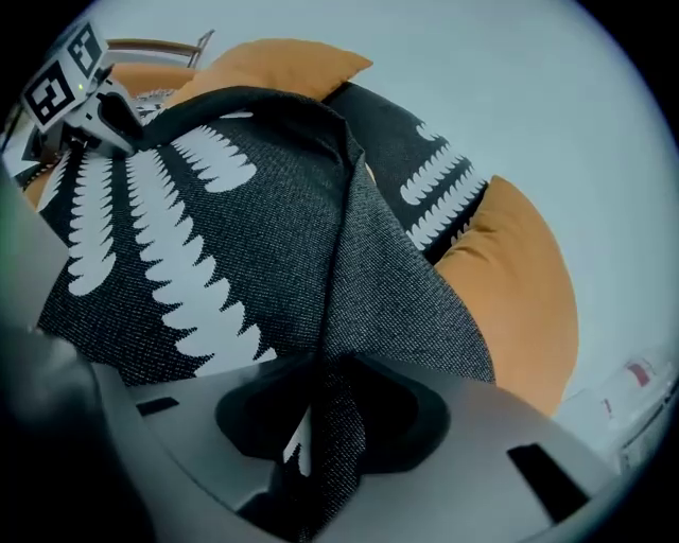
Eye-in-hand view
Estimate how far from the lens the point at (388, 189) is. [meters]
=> Around 0.26 m
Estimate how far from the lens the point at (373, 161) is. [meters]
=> Around 0.26 m
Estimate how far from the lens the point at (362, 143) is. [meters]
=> Around 0.25 m
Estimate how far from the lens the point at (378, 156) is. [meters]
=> Around 0.25 m
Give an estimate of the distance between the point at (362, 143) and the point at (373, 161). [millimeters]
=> Around 45 mm
